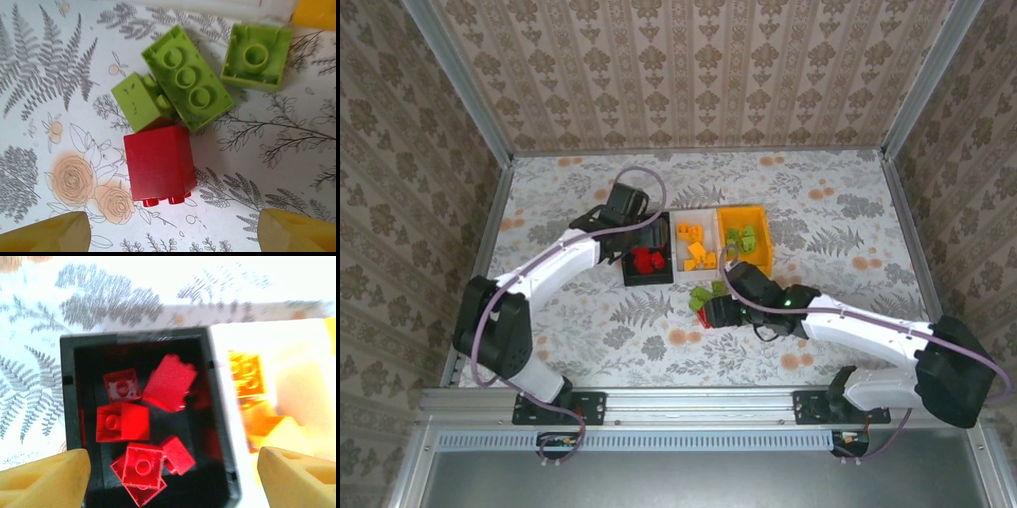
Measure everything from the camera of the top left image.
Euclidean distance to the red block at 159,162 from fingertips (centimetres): 5
